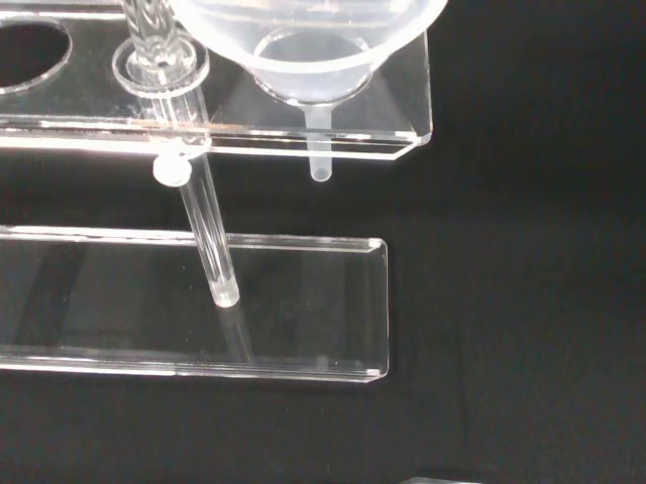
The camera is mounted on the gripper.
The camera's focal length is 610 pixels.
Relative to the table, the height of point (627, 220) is 0.000m.
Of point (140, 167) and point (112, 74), point (112, 74) is higher.
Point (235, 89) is 0.187m above the table.
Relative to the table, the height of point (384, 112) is 0.188m.
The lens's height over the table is 0.335m.
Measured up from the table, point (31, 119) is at 0.186m.
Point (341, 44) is 0.194m above the table.
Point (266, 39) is 0.196m above the table.
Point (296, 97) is 0.194m above the table.
